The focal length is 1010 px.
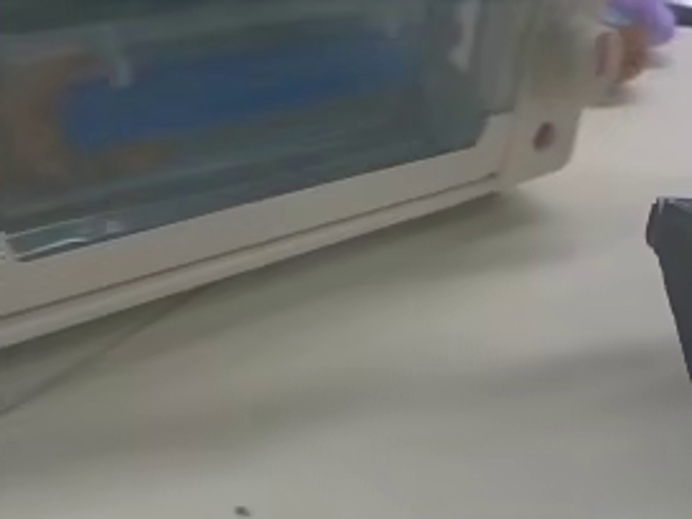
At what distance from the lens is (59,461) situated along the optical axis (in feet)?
0.99

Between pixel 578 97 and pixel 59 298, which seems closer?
pixel 59 298

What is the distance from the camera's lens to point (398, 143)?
1.318 feet

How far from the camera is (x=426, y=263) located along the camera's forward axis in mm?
436

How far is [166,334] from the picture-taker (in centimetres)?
36.3

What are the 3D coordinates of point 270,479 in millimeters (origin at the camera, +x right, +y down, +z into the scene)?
(-23, 66, 309)

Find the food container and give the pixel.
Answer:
(212, 92)

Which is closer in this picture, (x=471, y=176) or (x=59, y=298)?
(x=59, y=298)

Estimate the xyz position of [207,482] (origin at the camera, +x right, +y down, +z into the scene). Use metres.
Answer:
(-0.042, 0.066, 0.304)

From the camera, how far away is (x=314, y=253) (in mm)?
426

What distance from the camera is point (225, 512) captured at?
0.967 ft

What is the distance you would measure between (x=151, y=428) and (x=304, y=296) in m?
0.10

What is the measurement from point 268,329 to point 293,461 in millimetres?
70

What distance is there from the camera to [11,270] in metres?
0.29

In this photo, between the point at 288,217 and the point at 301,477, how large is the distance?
100mm

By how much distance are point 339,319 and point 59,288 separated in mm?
119

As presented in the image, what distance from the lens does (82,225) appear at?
0.32 m
